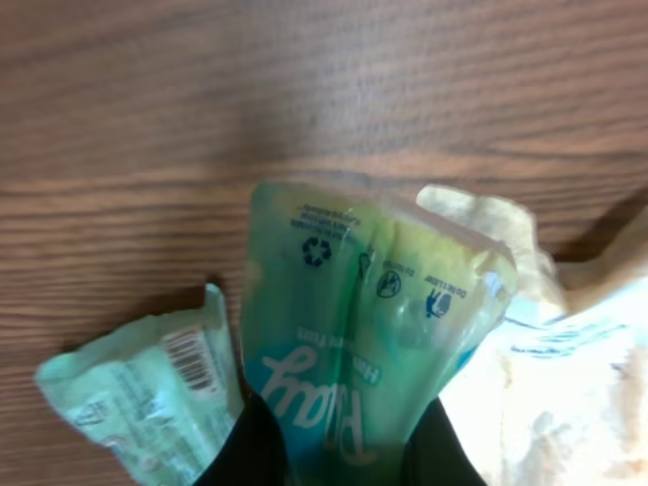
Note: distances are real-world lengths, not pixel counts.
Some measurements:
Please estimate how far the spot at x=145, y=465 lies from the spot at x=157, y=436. around 1.6 cm
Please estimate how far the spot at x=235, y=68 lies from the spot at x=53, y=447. around 19.4 cm
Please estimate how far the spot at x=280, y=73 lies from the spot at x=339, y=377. around 14.6 cm
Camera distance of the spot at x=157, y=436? around 17.9 cm
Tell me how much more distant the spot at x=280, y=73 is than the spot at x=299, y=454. around 11.2 cm
